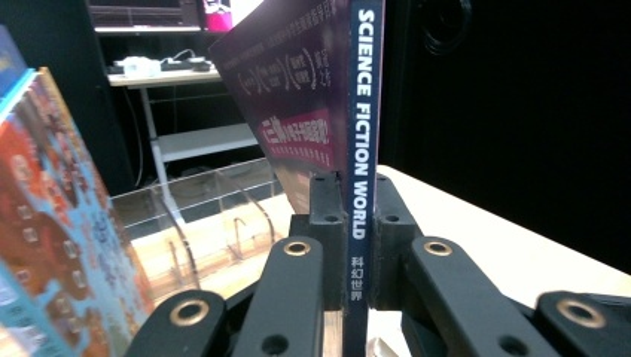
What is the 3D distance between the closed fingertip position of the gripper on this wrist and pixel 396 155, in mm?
1581

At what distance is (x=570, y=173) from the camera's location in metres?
1.132

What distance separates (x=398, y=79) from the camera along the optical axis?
4.913 feet

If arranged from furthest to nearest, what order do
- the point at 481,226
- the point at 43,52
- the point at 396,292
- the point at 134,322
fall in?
the point at 43,52 → the point at 481,226 → the point at 134,322 → the point at 396,292

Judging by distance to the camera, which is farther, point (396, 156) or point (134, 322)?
point (396, 156)

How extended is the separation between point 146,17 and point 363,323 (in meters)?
1.823

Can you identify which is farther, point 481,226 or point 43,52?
point 43,52

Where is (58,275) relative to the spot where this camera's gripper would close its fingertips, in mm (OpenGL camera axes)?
(-116, -32, -19)

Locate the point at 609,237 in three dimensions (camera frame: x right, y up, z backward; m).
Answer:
(0.988, -0.196, -1.082)

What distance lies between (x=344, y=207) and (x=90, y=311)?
5.70 inches

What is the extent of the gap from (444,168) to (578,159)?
0.562 meters

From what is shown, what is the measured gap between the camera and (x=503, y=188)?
135.6cm

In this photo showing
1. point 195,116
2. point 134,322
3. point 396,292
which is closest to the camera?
point 396,292

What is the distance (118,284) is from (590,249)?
4.756 feet

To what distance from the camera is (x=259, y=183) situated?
0.446m

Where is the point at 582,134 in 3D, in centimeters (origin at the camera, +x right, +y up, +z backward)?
(89.3, 15.0, -107.6)

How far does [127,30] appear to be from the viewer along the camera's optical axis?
1.478m

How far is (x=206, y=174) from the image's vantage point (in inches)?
15.87

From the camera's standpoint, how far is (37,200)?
5.50 inches

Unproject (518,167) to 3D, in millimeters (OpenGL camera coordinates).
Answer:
(809, 48, -1285)

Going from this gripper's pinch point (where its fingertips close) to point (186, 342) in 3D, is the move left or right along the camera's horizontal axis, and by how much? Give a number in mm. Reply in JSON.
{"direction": "left", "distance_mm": 30}

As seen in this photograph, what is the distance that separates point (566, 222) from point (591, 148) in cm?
28.8

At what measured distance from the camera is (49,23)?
49.45 inches

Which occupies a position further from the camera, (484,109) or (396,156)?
(396,156)

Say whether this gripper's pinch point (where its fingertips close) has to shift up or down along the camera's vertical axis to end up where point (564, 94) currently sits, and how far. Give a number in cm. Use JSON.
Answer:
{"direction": "up", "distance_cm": 29.8}

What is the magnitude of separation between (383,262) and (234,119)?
206.9 centimetres

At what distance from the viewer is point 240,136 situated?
1.968 m
